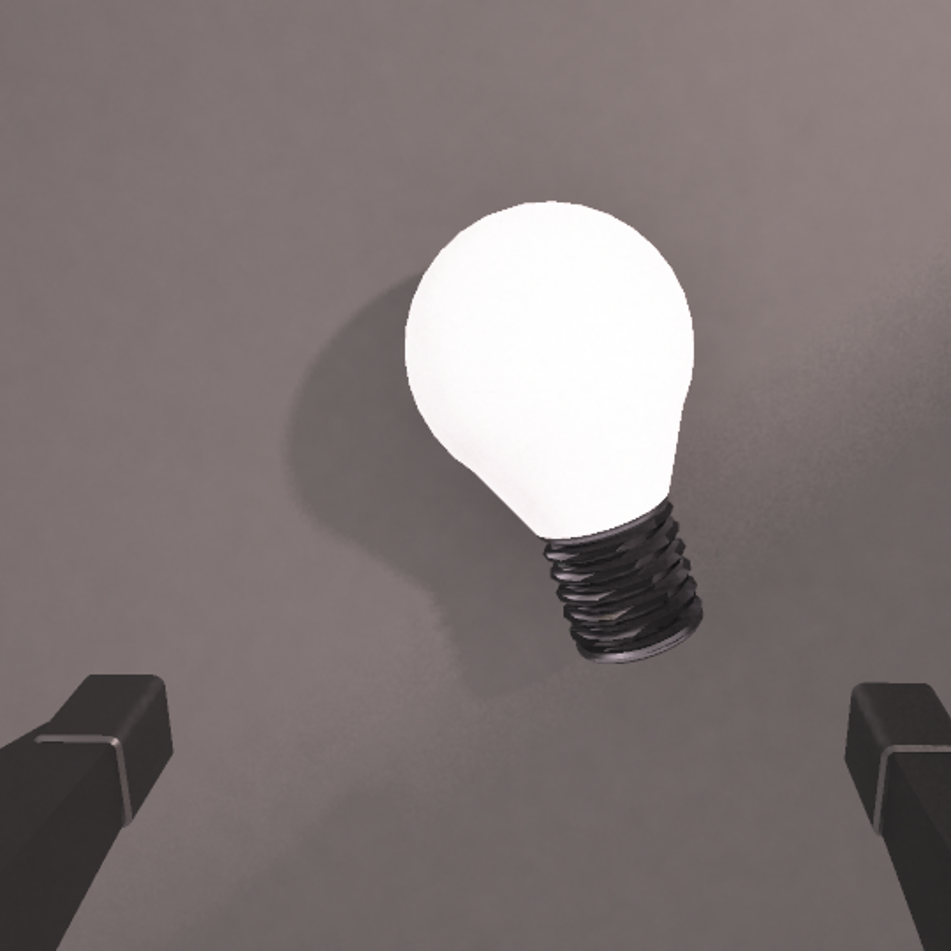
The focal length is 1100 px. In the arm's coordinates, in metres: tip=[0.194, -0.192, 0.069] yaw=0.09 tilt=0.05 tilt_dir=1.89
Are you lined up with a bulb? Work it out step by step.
Bulb: at (567, 407)
Going straight down, the gripper lands at: (533, 530)
Error right in the picture ≈ 0.007 m
Error up in the picture ≈ 0.028 m
Picture right, in the arm's axes = (cos(yaw), sin(yaw)) = (cos(0.09), sin(0.09)) = (0.996, 0.090)
Picture up, in the arm's axes = (-sin(yaw), cos(yaw)) = (-0.090, 0.996)
Move = error right * picture right + error up * picture up = 0.007 * (0.996, 0.090) + 0.028 * (-0.090, 0.996) = (0.004, 0.029) m
New position = tip + move = (0.194, -0.192) + (0.004, 0.029) = (0.198, -0.163) m
Distance to move = sqrt(0.004^2 + 0.029^2) = 0.029 m
Lined up (within 0.02 m)? 0.029 >= 0.02, so no
